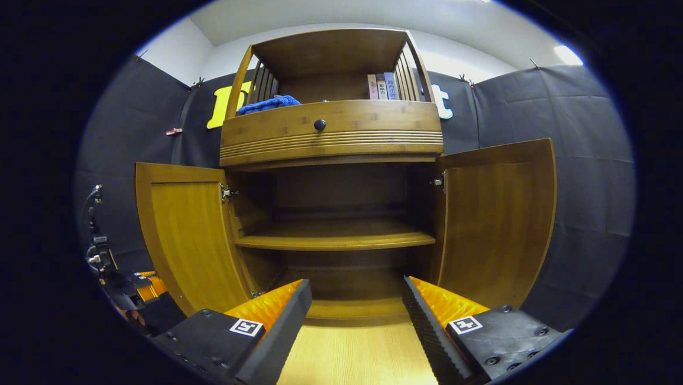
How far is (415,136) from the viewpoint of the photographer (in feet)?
1.257

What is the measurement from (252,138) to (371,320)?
0.732 meters

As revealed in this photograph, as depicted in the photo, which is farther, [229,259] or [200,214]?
[229,259]

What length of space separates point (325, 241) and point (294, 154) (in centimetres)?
25.0

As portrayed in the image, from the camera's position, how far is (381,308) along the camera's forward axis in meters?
0.493

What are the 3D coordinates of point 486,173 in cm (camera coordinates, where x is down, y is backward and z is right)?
(-3.6, -24.4, 23.6)

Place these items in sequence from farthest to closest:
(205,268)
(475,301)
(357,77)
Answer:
(357,77), (205,268), (475,301)

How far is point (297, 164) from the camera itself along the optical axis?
0.416m

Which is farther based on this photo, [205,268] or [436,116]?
[436,116]

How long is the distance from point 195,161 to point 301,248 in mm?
891

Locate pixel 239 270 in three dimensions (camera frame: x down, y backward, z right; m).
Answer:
(0.244, -0.434, -0.288)

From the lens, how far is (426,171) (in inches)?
18.78

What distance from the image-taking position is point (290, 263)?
0.813 m

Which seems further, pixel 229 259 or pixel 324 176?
pixel 324 176

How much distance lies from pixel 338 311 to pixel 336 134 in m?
0.587

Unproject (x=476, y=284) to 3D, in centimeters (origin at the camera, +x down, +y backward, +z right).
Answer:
(19.8, -25.1, 25.1)

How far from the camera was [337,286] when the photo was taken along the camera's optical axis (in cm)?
66.7

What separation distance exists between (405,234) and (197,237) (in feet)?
1.662

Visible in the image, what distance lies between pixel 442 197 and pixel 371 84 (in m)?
0.533

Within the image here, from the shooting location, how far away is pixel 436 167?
0.409m

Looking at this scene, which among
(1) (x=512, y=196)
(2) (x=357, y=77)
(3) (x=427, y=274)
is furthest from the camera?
(2) (x=357, y=77)

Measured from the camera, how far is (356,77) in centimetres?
75.6

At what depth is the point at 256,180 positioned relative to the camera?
623mm
